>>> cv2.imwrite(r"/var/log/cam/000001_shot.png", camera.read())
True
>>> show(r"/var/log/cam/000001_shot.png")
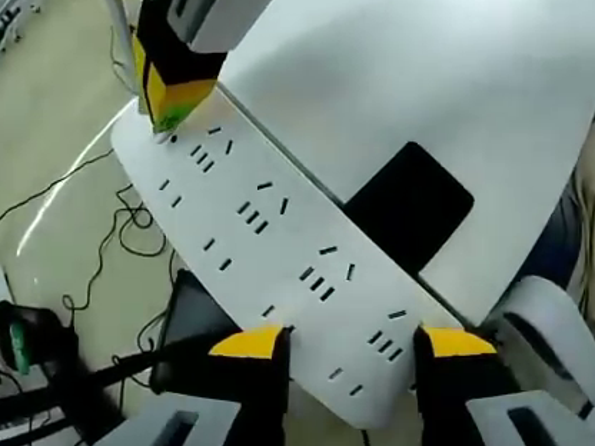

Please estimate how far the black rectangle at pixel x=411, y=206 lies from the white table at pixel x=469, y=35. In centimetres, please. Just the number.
14.5

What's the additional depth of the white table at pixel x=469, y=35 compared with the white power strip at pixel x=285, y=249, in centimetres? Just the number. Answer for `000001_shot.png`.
2.6

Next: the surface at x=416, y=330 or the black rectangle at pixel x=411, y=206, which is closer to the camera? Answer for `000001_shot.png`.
surface at x=416, y=330

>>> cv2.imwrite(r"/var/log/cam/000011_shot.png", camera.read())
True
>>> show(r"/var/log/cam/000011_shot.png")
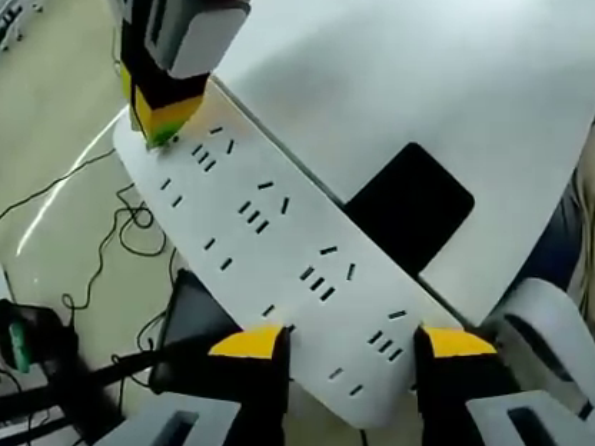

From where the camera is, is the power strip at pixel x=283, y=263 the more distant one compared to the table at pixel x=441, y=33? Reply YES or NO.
NO.

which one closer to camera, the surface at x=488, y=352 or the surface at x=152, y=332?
surface at x=488, y=352

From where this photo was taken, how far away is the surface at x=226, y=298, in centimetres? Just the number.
13.7

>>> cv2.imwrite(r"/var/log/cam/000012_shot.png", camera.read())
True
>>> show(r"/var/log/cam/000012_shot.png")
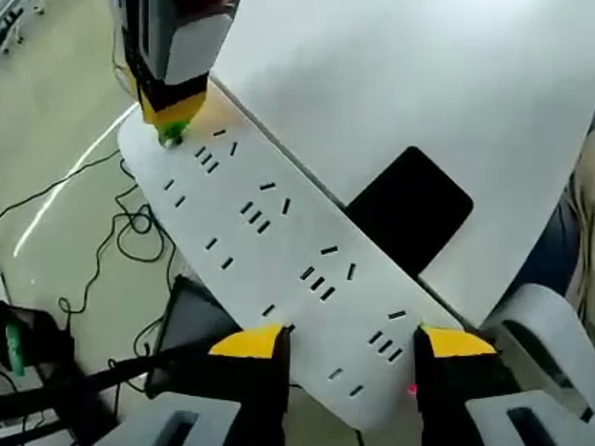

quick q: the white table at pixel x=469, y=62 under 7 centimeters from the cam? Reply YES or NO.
NO.

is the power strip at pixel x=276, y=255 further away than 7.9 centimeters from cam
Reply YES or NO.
YES.

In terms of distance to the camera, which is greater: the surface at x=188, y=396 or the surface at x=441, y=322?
surface at x=441, y=322

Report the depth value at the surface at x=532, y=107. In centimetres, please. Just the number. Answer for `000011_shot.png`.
14.7

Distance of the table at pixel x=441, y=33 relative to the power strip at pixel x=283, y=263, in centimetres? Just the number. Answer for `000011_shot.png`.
18.6

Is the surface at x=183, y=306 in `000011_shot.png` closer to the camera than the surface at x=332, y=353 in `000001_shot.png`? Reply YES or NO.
NO.

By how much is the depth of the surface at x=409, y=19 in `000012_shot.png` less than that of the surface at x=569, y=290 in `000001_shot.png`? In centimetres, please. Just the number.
7.8

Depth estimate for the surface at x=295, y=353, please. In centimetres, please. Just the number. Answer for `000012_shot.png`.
12.9

